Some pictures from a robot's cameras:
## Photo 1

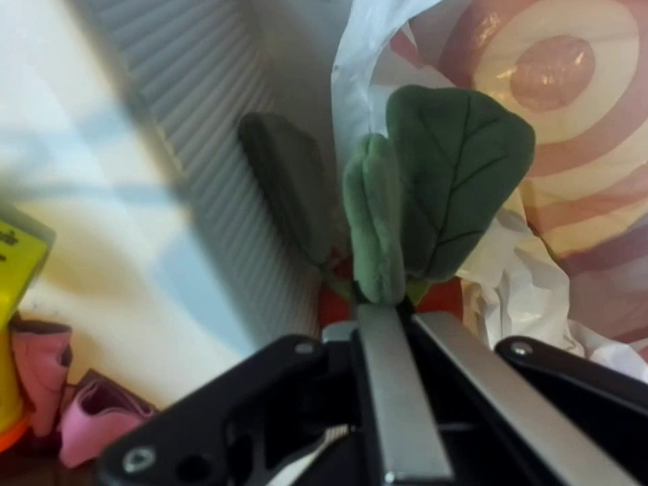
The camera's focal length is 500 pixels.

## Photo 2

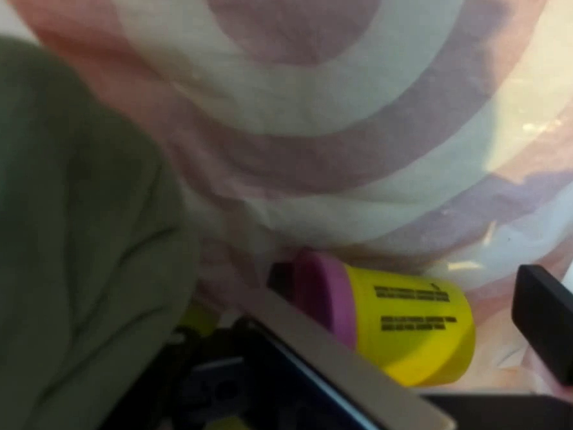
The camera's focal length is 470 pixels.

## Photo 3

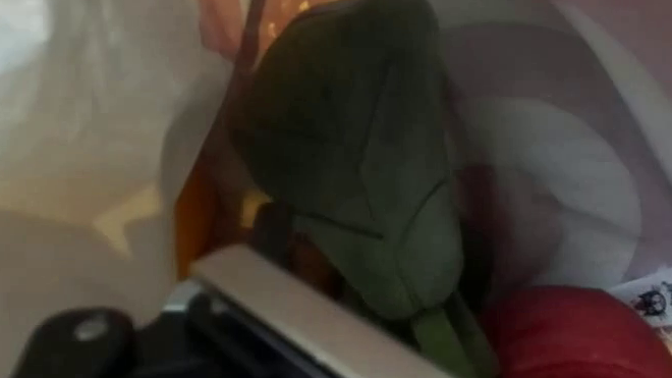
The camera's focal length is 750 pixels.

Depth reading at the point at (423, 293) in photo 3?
It's 188 mm away.
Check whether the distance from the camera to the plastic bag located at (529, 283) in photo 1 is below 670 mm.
yes
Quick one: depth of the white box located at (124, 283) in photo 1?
Somewhere near 199 mm.
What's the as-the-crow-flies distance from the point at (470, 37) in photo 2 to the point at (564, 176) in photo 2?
Approximately 62 mm.
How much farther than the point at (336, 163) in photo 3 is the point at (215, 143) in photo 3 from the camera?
About 48 mm further away.
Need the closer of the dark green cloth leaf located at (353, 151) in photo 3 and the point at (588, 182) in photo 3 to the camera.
The nearer one is the dark green cloth leaf located at (353, 151) in photo 3.
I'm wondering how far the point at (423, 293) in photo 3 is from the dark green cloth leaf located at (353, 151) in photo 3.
About 39 mm.
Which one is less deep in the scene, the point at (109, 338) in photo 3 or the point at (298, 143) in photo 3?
The point at (109, 338) in photo 3 sits closer.
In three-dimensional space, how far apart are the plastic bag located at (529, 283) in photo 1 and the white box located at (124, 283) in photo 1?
I'd say 203 mm.
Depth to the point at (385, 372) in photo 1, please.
Around 102 mm.
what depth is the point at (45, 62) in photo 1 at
It's about 147 mm away.
